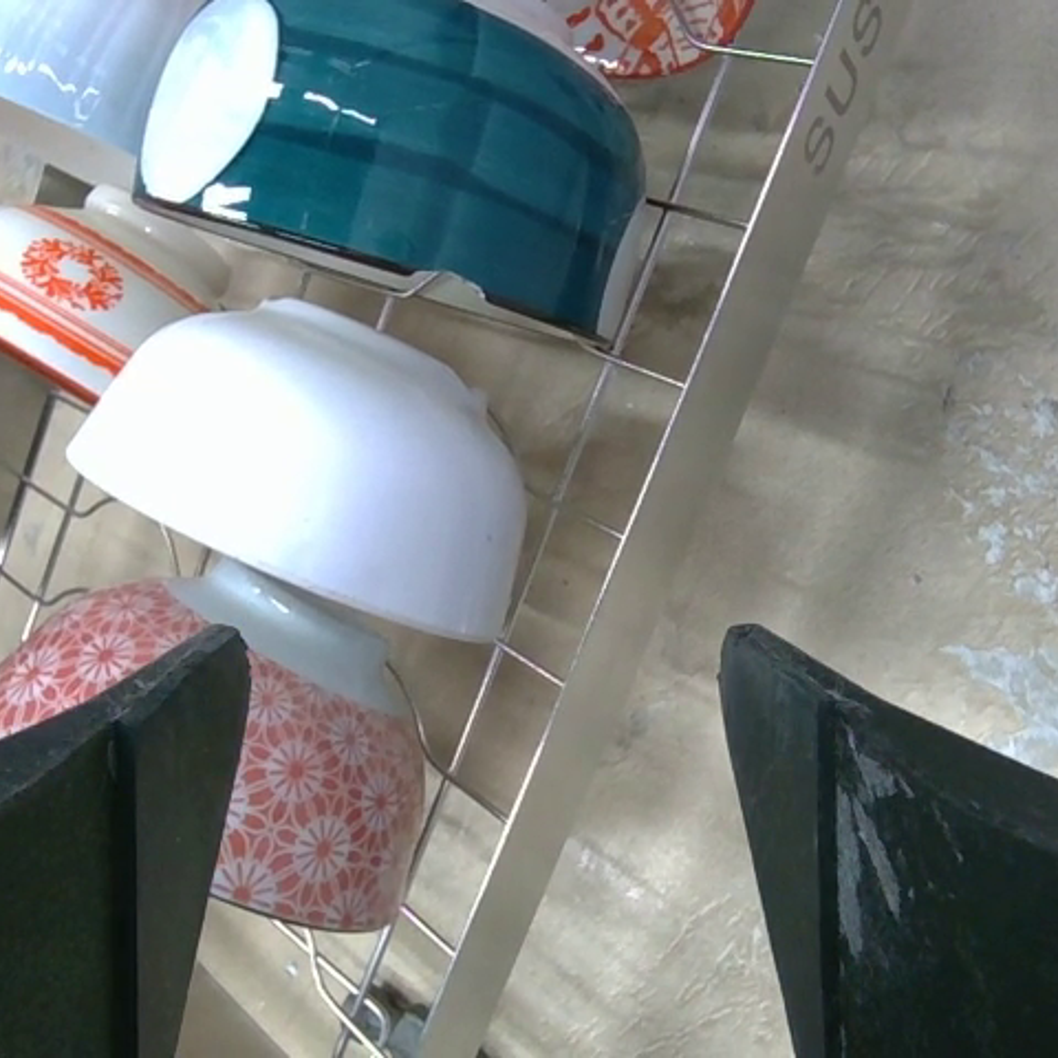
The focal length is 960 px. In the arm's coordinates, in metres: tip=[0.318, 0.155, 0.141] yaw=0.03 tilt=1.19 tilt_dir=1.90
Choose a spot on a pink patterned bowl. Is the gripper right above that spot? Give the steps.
Pink patterned bowl: at (329, 776)
Spot straight below the gripper: (778, 676)
Error right in the picture: about -0.061 m
Error up in the picture: about -0.023 m
Picture right, in the arm's axes = (cos(yaw), sin(yaw)) = (cos(0.03), sin(0.03)) = (1.000, 0.030)
Picture up, in the arm's axes = (-sin(yaw), cos(yaw)) = (-0.030, 1.000)
Move = error right * picture right + error up * picture up = -0.061 * (1.000, 0.030) + (-0.023) * (-0.030, 1.000) = (-0.060, -0.025) m
Goal = tip + move = (0.318, 0.155) + (-0.060, -0.025) = (0.258, 0.130) m
Distance to move = sqrt((-0.060)^2 + (-0.025)^2) = 0.065 m
Lined up (within 0.02 m)? 0.065 >= 0.02, so no
